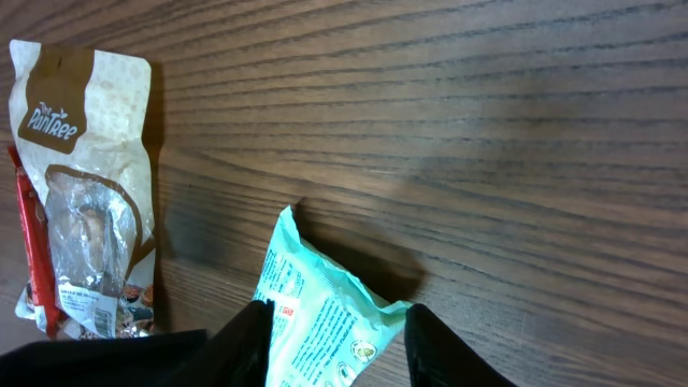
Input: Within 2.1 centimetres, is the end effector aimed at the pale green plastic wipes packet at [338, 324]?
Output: No
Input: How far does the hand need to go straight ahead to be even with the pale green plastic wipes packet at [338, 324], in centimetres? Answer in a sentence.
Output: Depth-wise, along the approach, the pale green plastic wipes packet at [338, 324] lies in front of the fingers by 5.0 centimetres.
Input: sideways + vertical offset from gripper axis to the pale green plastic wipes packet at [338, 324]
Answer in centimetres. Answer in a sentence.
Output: The alignment correction needed for the pale green plastic wipes packet at [338, 324] in the tool frame is 0.2 centimetres left and 5.2 centimetres down.
